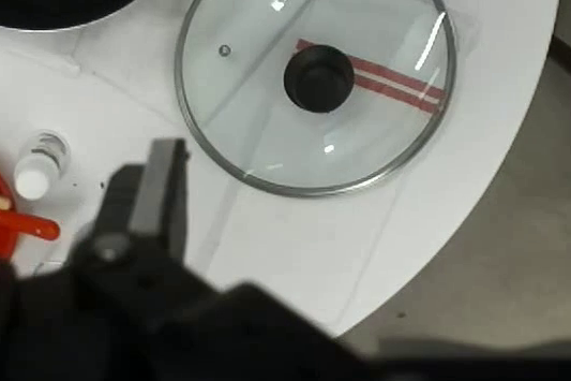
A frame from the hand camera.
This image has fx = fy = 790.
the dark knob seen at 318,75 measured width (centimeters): 5.9
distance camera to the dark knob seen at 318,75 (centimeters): 68.2
